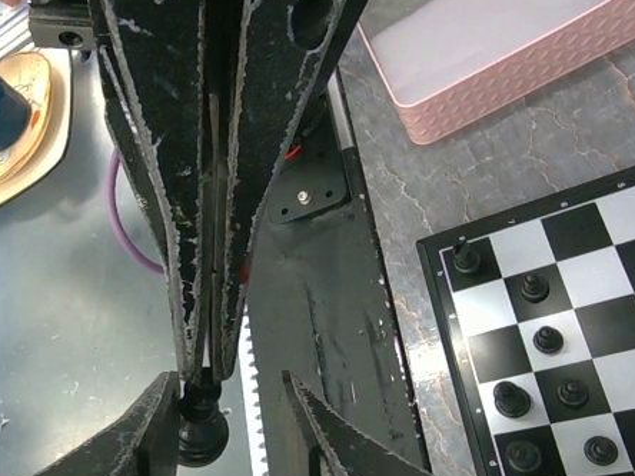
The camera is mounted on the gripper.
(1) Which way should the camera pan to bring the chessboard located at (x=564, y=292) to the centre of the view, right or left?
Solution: right
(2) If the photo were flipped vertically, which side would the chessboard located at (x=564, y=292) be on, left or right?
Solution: right
